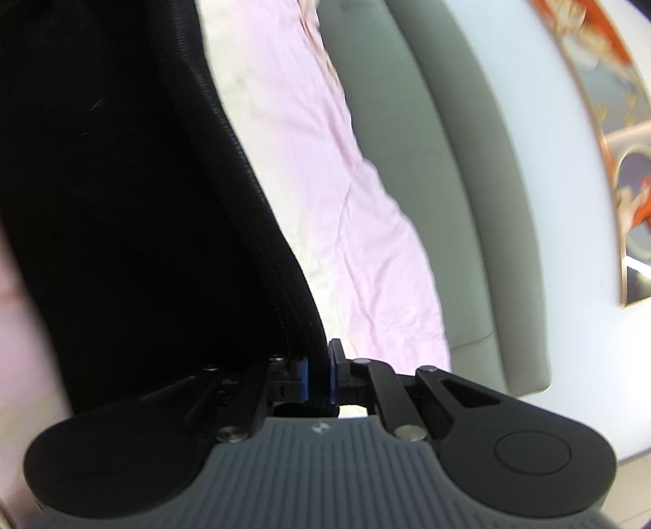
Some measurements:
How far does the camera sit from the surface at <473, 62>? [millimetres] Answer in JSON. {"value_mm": 771}
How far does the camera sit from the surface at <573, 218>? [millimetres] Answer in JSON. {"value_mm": 873}
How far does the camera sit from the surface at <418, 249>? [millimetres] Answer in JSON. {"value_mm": 713}
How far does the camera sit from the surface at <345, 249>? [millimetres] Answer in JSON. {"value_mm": 525}
